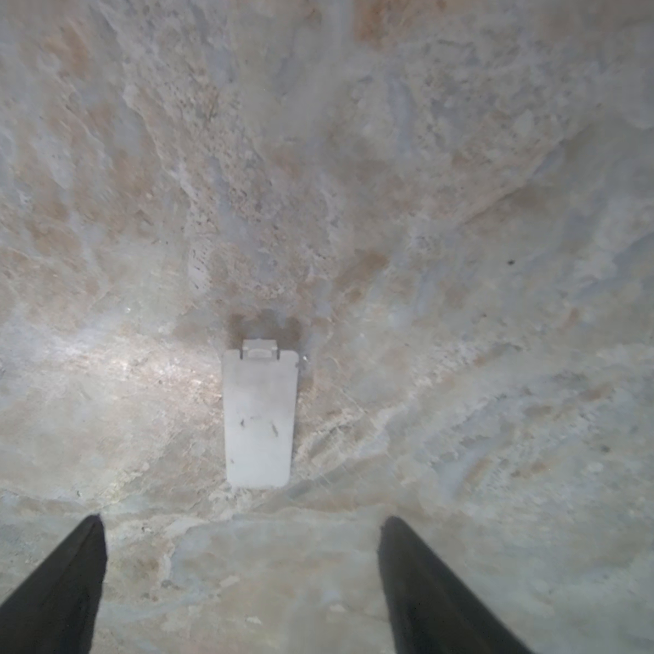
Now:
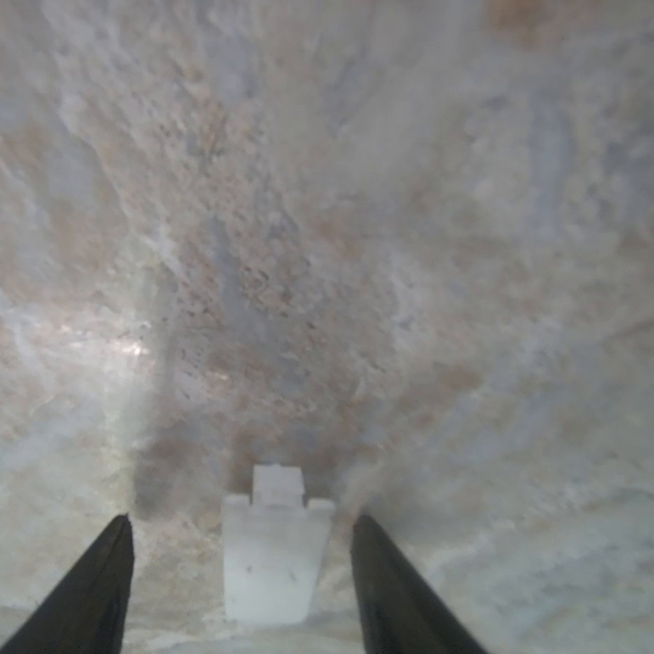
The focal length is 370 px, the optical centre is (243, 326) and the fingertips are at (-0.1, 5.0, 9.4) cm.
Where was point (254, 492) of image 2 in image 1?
[243, 350]
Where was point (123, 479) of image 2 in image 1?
[151, 362]
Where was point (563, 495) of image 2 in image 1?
[458, 352]
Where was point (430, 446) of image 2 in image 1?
[362, 316]
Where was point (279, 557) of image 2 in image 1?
[263, 408]
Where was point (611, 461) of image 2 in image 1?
[483, 320]
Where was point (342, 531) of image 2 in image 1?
[310, 397]
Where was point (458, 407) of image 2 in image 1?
[376, 282]
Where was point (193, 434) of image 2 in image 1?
[200, 318]
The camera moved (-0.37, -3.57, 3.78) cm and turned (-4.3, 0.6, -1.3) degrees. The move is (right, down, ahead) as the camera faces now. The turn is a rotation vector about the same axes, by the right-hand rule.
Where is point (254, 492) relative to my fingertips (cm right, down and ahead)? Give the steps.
In image 1: (243, 350)
Lens distortion: small
Without the rotation = (243, 350) rotated by (4.3, -0.6, 1.3) degrees = (239, 322)
Parallax in y = 322 - 492 = -170 px
Pixels from centre = 322 - 326 = -4 px
Depth = (focal length * move down - pixels from centre * move ahead) / parallax = (370 * (-3.57) - (-4) * 3.78) / (-170) = (-1320.9 - (-15.12)) / (-170) = -1305.78 / (-170) = 7.7 cm
Right of the camera: about 0.2 cm
Down from the camera: about 3.2 cm
Offset = (right, down, depth) - fingertips = (0.2, 3.2, 7.7) - (-0.1, 5.0, 9.4) = (0.3, -1.8, -1.7) cm
Would closing now pinch that exact spot? no
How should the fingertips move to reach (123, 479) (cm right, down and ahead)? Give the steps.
In image 1: (151, 362)
Lens distortion: small
Without the rotation = (151, 362) rotated by (4.3, -0.6, 1.3) degrees = (147, 332)
Parallax in y = 332 - 479 = -147 px
Pixels from centre = 332 - 326 = 6 px
Depth = (focal length * move down - pixels from centre * move ahead) / parallax = (370 * (-3.57) - 6 * 3.78) / (-147) = (-1320.9 - 22.68) / (-147) = -1343.58 / (-147) = 9.1 cm
Right of the camera: about -2.9 cm
Down from the camera: about 3.5 cm
Offset = (right, down, depth) - fingertips = (-2.9, 3.5, 9.1) - (-0.1, 5.0, 9.4) = (-2.8, -1.5, -0.3) cm
Would closing now pinch that exact spot? maybe
